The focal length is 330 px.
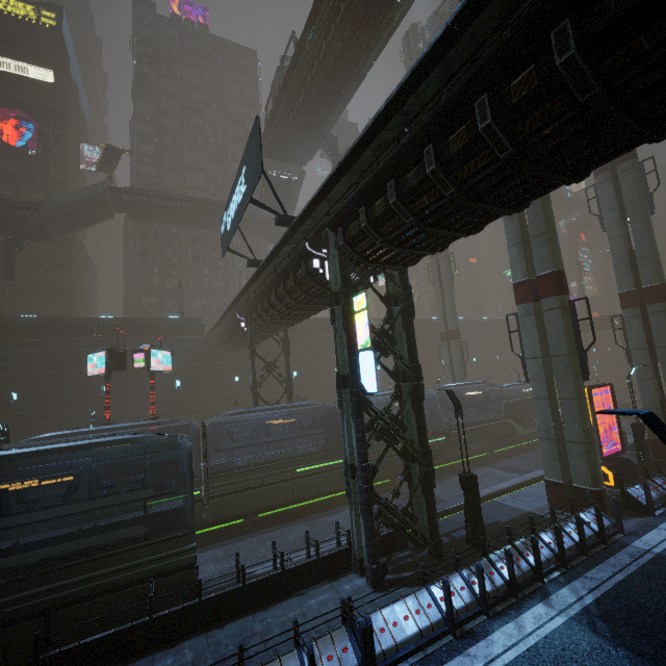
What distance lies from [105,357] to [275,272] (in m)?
11.7

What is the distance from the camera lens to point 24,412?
1078 inches

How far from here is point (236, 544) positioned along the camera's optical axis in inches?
636

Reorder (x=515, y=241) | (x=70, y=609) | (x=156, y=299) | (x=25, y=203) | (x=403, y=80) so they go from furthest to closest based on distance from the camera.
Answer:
1. (x=156, y=299)
2. (x=25, y=203)
3. (x=515, y=241)
4. (x=70, y=609)
5. (x=403, y=80)

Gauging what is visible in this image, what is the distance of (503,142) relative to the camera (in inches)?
232

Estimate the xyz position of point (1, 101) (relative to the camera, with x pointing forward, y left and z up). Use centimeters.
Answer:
(3847, 3829, 2675)

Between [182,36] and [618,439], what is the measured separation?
7157 cm

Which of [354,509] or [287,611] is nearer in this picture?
[287,611]

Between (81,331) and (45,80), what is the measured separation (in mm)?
34927

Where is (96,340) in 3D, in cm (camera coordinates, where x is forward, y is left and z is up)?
(3033, 2156, -71)

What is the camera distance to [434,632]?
8117mm

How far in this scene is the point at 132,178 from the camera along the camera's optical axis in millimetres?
46156

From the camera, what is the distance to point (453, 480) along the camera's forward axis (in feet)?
74.1

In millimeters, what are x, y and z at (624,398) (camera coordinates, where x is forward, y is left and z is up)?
(46938, -41144, -9167)

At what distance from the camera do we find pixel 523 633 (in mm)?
8062

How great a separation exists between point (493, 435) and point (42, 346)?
38.4 meters

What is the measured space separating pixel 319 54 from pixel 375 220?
21.9 meters

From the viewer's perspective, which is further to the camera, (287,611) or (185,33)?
(185,33)

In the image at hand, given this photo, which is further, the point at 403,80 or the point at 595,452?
the point at 595,452

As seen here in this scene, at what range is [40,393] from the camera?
92.4 feet

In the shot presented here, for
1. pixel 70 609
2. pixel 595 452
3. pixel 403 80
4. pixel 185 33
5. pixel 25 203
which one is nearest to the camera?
pixel 403 80

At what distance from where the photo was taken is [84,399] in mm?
29469

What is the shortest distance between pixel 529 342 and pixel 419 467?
26.7 ft
